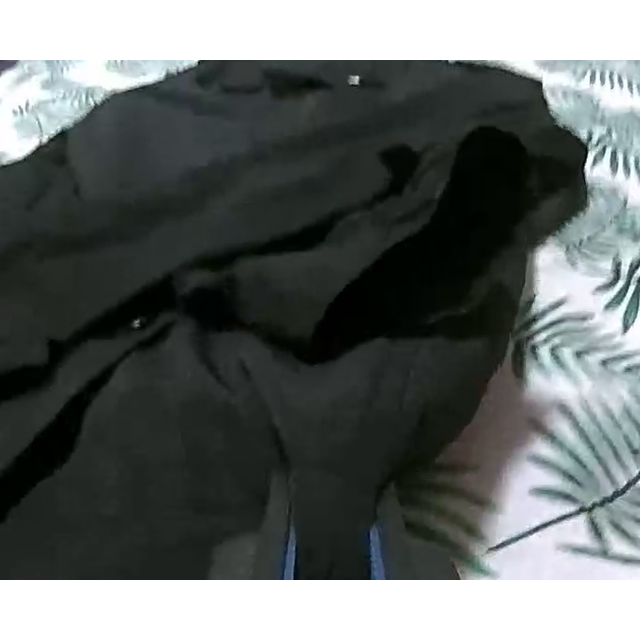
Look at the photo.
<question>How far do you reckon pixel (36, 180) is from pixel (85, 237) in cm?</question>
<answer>~18.2 cm</answer>
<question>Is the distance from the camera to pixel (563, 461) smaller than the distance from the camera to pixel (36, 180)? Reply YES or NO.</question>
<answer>YES</answer>
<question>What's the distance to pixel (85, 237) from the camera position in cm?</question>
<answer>~28.2 cm</answer>
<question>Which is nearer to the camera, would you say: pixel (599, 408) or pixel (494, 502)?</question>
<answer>pixel (494, 502)</answer>
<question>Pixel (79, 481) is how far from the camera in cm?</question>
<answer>~16.7 cm</answer>
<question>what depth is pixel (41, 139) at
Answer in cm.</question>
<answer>~52.9 cm</answer>
